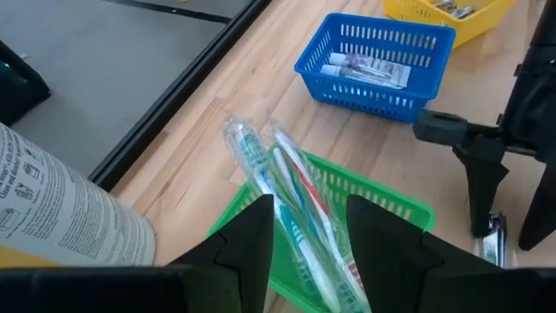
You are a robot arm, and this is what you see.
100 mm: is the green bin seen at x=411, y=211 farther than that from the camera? Yep
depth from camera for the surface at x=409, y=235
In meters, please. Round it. About 0.07 m
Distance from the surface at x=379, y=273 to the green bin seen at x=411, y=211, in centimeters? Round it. About 18 cm
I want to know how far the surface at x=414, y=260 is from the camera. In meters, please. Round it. About 0.06 m
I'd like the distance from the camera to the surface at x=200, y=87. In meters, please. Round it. About 0.44 m
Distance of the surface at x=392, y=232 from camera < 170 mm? Yep
